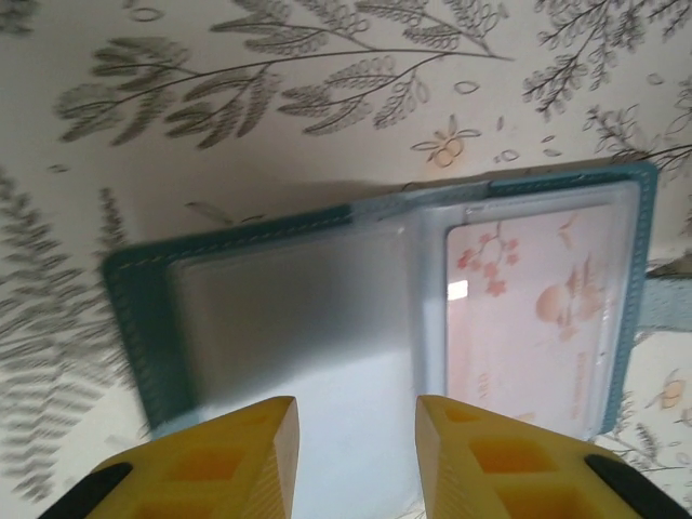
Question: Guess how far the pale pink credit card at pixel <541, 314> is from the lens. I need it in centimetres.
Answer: 13.1 cm

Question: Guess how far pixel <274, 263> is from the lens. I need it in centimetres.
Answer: 11.3 cm

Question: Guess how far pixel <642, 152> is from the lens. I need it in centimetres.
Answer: 13.1 cm

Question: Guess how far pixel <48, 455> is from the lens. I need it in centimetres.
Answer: 11.8 cm

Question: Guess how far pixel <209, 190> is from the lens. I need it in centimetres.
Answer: 10.5 cm

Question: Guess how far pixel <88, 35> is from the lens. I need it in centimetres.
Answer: 8.9 cm

